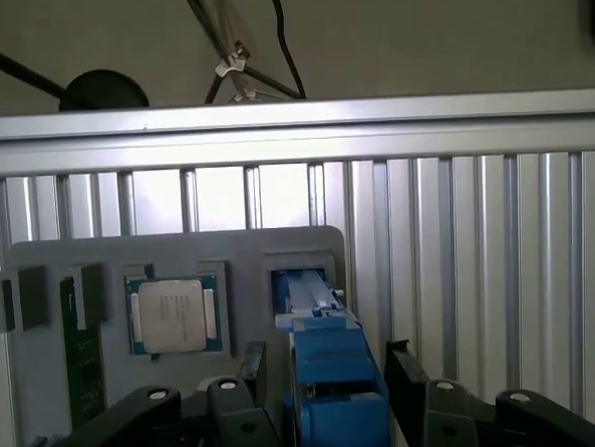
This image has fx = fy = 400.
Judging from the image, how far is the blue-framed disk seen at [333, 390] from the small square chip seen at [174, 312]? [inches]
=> 5.6
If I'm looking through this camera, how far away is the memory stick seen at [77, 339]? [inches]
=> 8.7
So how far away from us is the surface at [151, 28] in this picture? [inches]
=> 41.7
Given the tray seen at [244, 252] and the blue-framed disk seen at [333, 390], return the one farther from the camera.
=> tray
